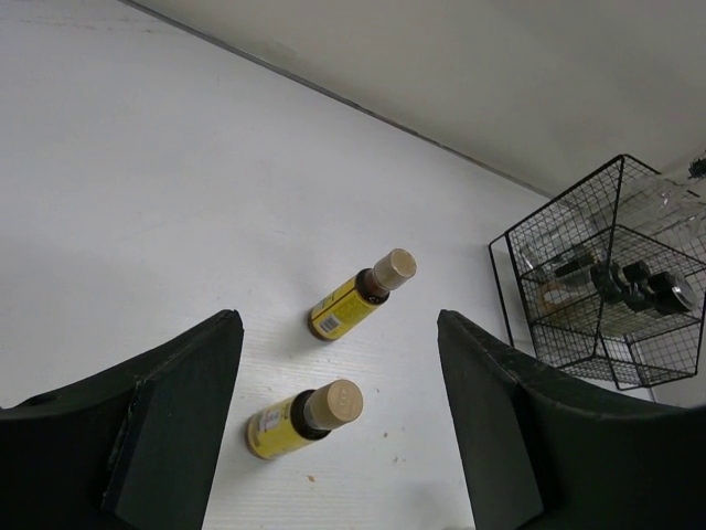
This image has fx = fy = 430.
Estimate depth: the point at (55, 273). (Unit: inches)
Estimated at 14.3 in.
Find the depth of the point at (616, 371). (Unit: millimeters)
Its depth is about 727 mm.
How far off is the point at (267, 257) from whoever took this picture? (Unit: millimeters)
478 mm.
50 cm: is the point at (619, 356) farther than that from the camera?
Yes
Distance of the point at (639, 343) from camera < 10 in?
No
